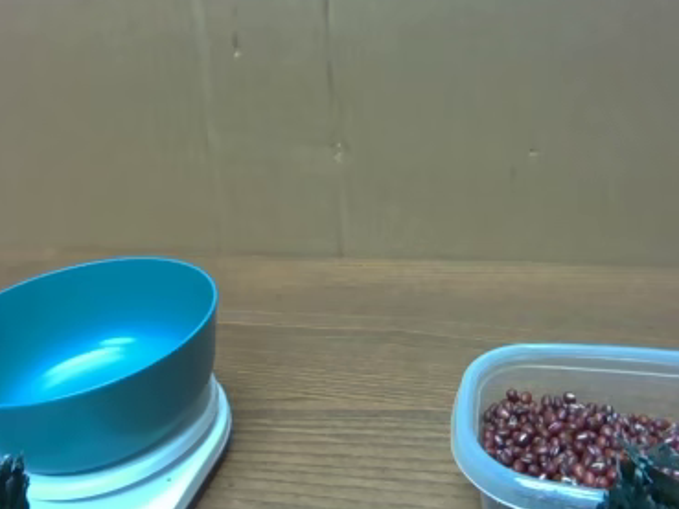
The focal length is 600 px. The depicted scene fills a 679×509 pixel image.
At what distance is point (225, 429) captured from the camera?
371mm

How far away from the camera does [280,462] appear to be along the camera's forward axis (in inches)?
14.57

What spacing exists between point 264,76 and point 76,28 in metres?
0.22

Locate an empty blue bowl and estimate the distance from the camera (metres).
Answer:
(76,364), 0.407 metres

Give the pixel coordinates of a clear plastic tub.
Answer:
[547, 493]

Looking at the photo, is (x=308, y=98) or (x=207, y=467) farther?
(x=308, y=98)

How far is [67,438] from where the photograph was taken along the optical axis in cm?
28.6

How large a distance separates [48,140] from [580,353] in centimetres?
64.4

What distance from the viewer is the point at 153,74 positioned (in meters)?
0.64

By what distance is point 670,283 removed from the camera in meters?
0.56

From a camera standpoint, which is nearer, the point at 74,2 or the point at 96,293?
the point at 96,293

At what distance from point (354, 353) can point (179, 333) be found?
0.14 meters

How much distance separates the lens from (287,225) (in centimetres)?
67.2

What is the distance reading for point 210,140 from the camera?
25.83 inches

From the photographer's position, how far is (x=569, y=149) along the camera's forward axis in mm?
565

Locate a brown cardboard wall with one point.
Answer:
(345, 92)

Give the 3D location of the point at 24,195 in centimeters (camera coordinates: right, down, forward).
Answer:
(-40.3, -7.5, 75.2)

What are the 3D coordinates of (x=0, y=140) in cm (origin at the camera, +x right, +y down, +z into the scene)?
(-42.1, -14.2, 72.9)

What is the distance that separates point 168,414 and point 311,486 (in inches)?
3.83

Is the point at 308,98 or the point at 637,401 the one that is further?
the point at 308,98
